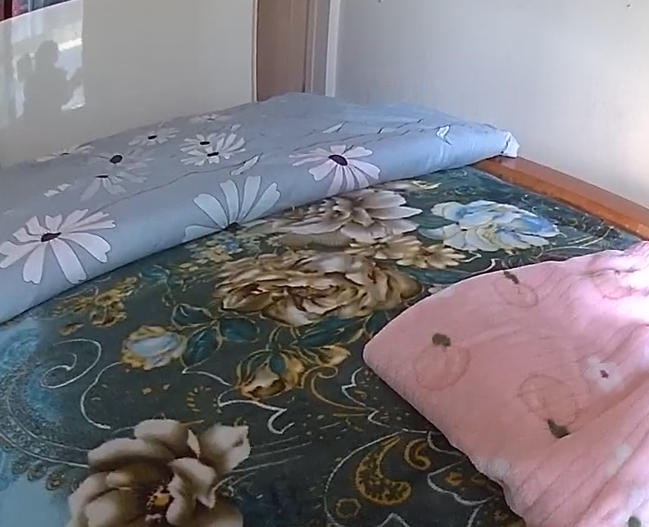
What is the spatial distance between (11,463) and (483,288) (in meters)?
0.457

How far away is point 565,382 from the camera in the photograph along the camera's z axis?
30.3 cm

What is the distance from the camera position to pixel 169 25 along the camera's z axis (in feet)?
5.835

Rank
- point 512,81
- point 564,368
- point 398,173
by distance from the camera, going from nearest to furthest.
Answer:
point 564,368
point 398,173
point 512,81

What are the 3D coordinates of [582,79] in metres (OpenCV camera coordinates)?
(1.083, -0.901, 1.979)

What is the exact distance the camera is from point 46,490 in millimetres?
349

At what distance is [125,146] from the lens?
1293 mm

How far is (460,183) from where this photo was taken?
0.906m

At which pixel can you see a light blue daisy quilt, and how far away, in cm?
(47, 210), 83.4 cm

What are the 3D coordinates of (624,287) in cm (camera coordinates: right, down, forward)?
(24.4, 1.0, 36.5)

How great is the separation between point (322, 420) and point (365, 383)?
5.4 centimetres

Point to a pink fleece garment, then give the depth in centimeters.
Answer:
(582, 382), 30.1 centimeters

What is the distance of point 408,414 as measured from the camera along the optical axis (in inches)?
15.03

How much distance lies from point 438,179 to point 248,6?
1465 mm

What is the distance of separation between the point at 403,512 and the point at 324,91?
385.5 centimetres

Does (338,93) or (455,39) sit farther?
(338,93)

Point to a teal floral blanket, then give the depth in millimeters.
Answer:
(270, 472), 340 millimeters

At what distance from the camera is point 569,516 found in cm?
23.0

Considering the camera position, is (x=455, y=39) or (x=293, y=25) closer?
(x=455, y=39)

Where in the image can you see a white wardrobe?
[24, 22]

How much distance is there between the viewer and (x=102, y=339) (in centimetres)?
53.3
